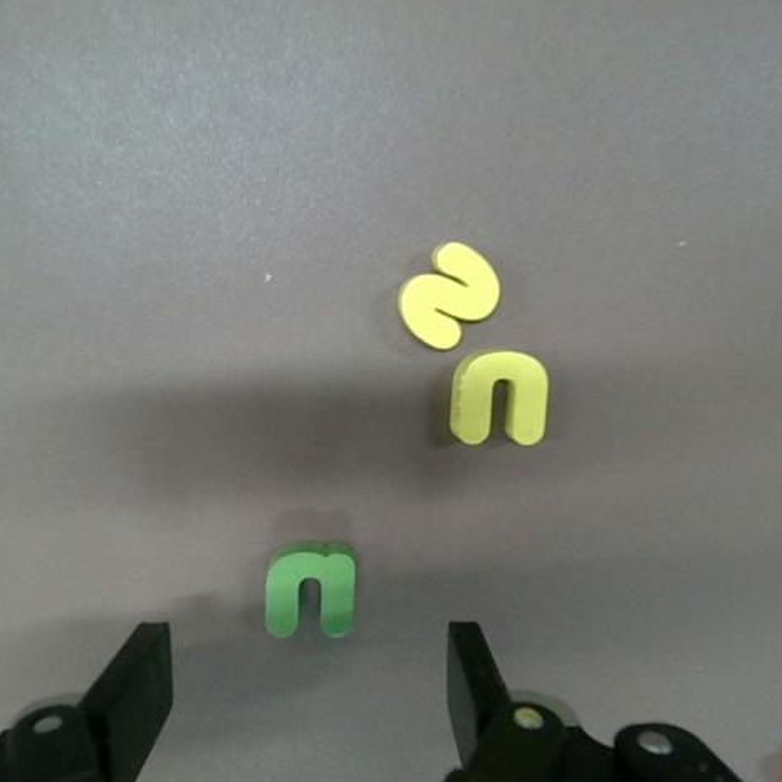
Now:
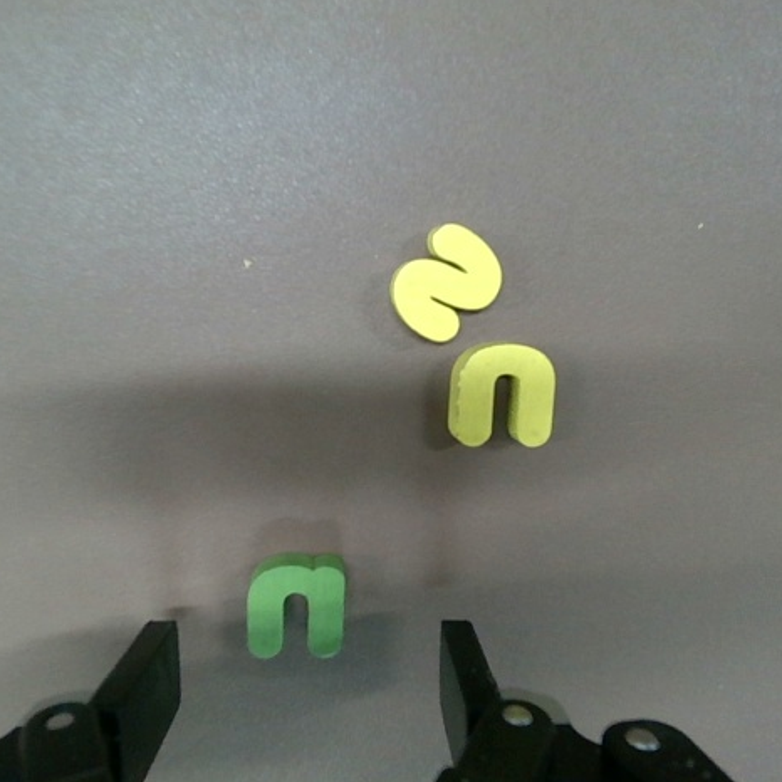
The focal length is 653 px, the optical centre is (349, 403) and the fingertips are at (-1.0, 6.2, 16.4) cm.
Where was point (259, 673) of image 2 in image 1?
[275, 651]
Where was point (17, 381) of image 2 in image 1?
[58, 383]
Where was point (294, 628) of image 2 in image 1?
[308, 610]
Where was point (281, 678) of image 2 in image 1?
[295, 656]
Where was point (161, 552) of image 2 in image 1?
[185, 541]
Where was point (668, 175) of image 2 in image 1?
[652, 198]
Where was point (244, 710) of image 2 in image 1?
[260, 686]
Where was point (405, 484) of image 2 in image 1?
[411, 478]
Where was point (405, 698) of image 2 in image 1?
[410, 676]
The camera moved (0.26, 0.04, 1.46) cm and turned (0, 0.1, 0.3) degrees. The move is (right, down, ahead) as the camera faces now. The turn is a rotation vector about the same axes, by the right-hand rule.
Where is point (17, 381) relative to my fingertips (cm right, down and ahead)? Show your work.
Match in image 1: (58, 383)
Lens distortion: small
With the camera's turn undone = (58, 383) rotated by (0, -0.1, -0.3) degrees = (57, 385)
Shift in x = 57 − 17 = 40 px
Pixels from centre = 57 − 349 = -292 px
Depth = (focal length × move right − pixels from centre × move ahead) / shift = (653 × 0.26 − (-292) × 1.46) / 40 = (169.78 − (-426.32)) / 40 = 596.1 / 40 = 14.9 cm
Right of the camera = (x − centre x) × depth / focal length = (17 − 349) × 14.9 / 653 = -7.6 cm
Down from the camera = (y − centre y) × depth / focal length = (381 − 403) × 14.9 / 653 = -0.5 cm
Offset = (right, down, depth) − fingertips = (-7.6, -0.5, 14.9) − (-1.0, 6.2, 16.4) = (-6.6, -6.7, -1.5) cm
Between the fingers? no
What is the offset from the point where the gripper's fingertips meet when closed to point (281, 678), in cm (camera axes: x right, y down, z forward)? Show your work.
Match in image 1: (295, 656)
Lens distortion: small
With the camera's turn undone = (295, 656) rotated by (0, -0.1, -0.3) degrees = (295, 656)
Shift in y = 656 − 678 = -22 px
Pixels from centre = 656 − 403 = 253 px
Depth = (focal length × move down − pixels from centre × move ahead) / shift = (653 × 0.04 − 253 × 1.46) / (-22) = (26.12 − 369.38) / (-22) = -343.26 / (-22) = 15.6 cm
Right of the camera = (x − centre x) × depth / focal length = (281 − 349) × 15.6 / 653 = -1.6 cm
Down from the camera = (y − centre y) × depth / focal length = (678 − 403) × 15.6 / 653 = 6.6 cm
Offset = (right, down, depth) − fingertips = (-1.6, 6.6, 15.6) − (-1.0, 6.2, 16.4) = (-0.6, 0.4, -0.8) cm
Between the fingers? yes
